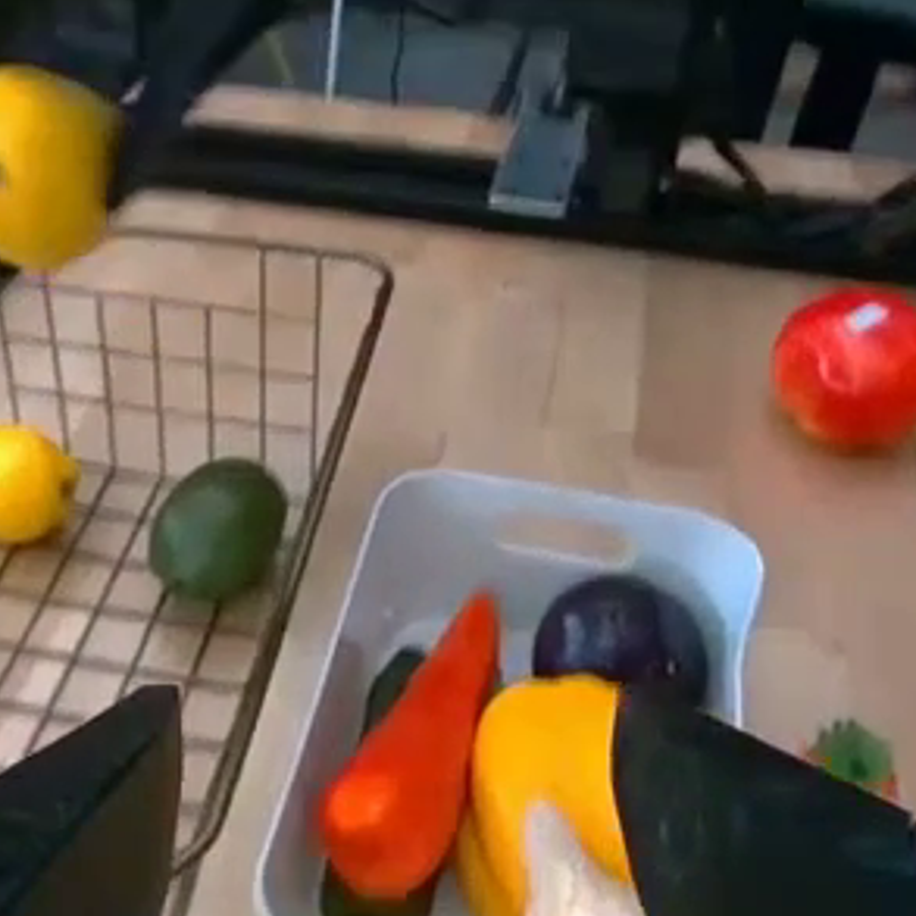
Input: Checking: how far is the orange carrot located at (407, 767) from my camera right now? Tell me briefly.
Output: Looks like 30.2 centimeters.
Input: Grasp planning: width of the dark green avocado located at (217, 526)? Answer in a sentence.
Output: I'd put it at 6.5 centimeters.
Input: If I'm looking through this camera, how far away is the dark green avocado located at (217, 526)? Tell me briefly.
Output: 41.3 centimeters or so.
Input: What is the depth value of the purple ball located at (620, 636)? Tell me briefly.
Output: Somewhere near 35.6 centimeters.
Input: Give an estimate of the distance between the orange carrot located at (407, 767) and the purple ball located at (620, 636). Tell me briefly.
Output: Best guess: 10.3 centimeters.
